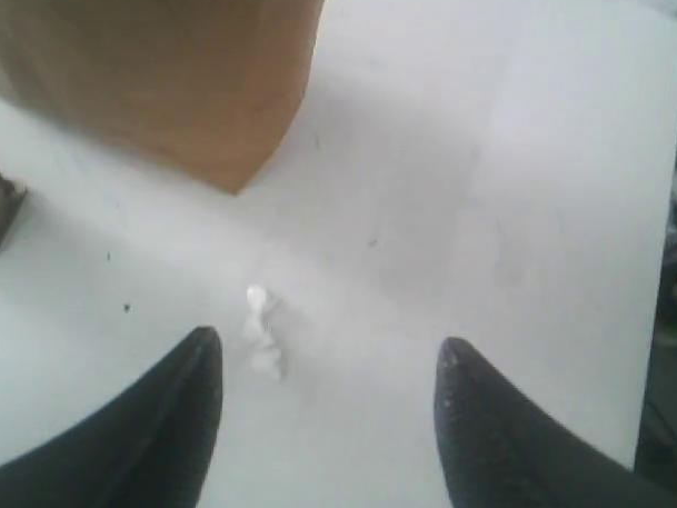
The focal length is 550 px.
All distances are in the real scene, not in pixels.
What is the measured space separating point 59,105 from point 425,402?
0.338m

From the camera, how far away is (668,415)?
0.465m

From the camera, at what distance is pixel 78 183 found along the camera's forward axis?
1.378 feet

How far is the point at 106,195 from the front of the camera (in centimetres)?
42.2

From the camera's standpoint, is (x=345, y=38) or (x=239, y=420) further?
(x=345, y=38)

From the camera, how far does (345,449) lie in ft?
1.321

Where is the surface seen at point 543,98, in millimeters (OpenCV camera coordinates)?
(203, -155, 542)

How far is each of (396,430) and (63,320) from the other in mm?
251

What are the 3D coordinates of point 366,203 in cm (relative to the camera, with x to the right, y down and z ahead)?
(2.4, -4.3, 46.6)

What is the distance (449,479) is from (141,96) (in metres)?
0.279

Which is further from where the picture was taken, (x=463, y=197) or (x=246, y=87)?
(x=463, y=197)

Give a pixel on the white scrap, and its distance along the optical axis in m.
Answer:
(264,332), 0.414 m

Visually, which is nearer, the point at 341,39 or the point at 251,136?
the point at 251,136

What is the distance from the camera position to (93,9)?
24.7 centimetres

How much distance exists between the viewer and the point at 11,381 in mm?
371

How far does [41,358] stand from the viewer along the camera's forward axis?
1.241 ft

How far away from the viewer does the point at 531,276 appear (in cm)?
47.7

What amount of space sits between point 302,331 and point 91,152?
21.8 cm
